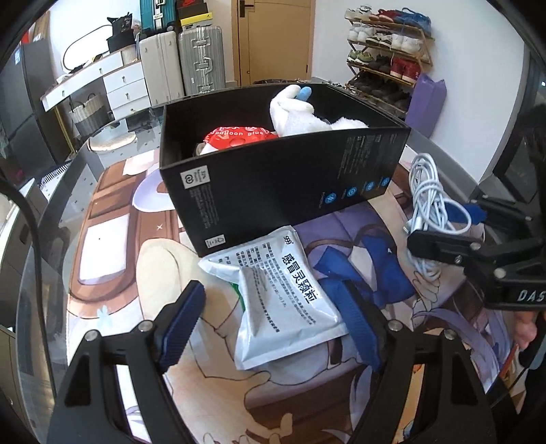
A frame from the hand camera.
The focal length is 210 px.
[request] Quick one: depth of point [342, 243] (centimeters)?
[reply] 14.8 centimeters
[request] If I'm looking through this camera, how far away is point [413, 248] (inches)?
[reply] 4.7 inches
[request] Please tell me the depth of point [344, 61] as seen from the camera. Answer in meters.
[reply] 1.526 meters
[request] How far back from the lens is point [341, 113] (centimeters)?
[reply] 19.0 centimeters
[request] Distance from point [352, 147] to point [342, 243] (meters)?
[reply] 0.069 meters
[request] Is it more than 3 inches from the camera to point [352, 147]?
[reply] Yes
